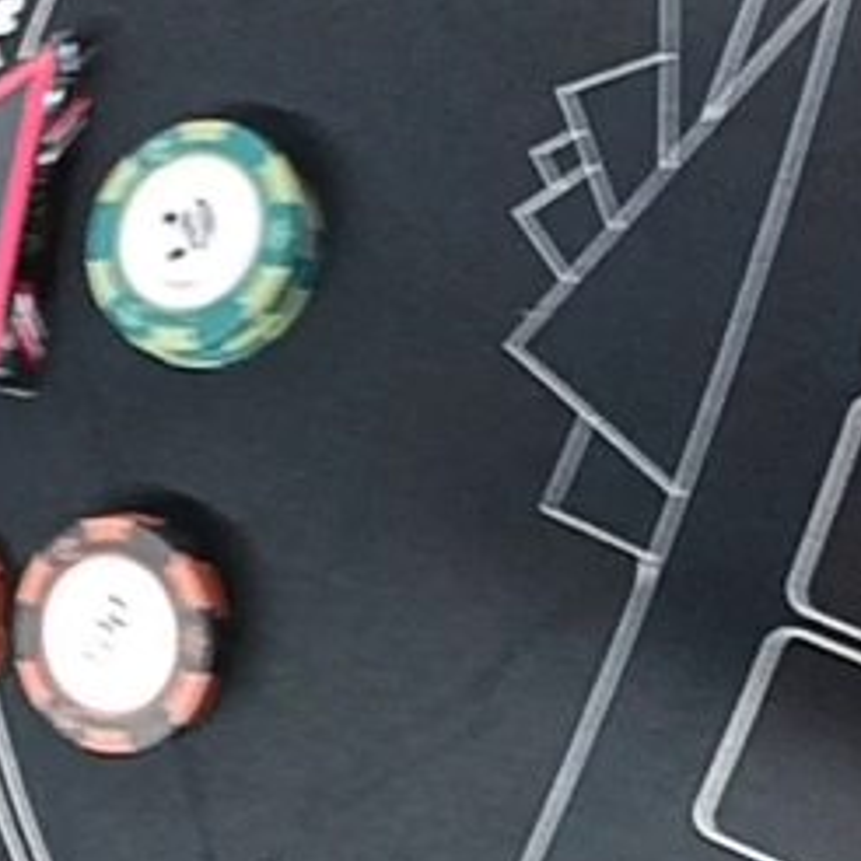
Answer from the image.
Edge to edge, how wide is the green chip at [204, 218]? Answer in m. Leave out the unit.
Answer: 0.040
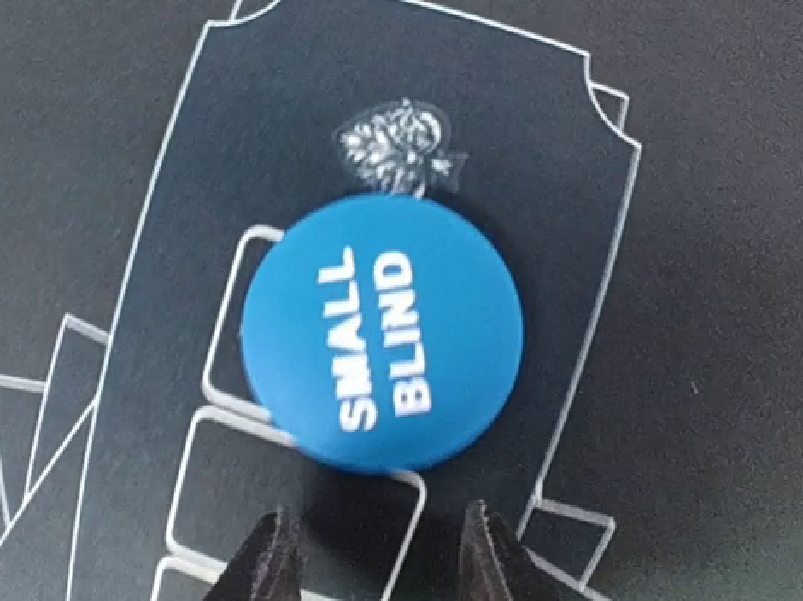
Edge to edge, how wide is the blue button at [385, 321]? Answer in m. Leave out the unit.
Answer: 0.049
